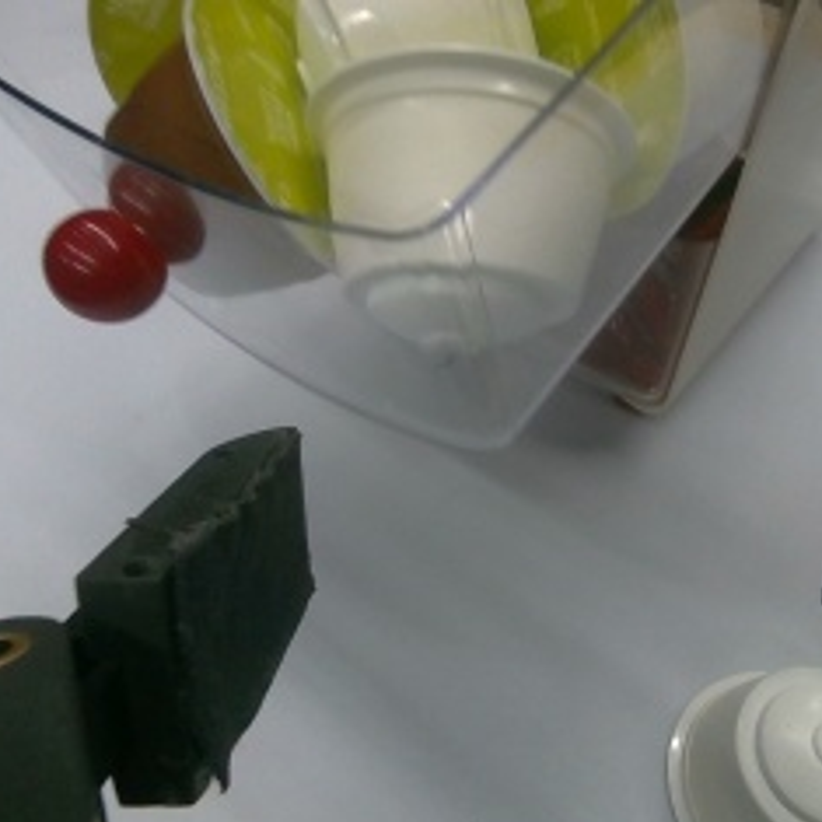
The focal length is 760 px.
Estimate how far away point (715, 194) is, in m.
0.16
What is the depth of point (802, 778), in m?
0.15
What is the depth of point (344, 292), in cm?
10.5
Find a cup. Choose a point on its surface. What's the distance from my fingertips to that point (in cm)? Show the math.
Where the fingertips would meet: at (559, 463), depth ≈ 11.2 cm
Cup: at (414, 113), depth ≈ 10.8 cm
Forward = object depth - fingertip depth = 10.8 - 11.2 = -0.4 cm
Right of the fingertips ≈ -2.1 cm
Down from the fingertips ≈ -5.0 cm
Total distance = √(forward² + right² + down²) = √((-0.4)² + (-2.1)² + (-5.0)²) = 5.4 cm
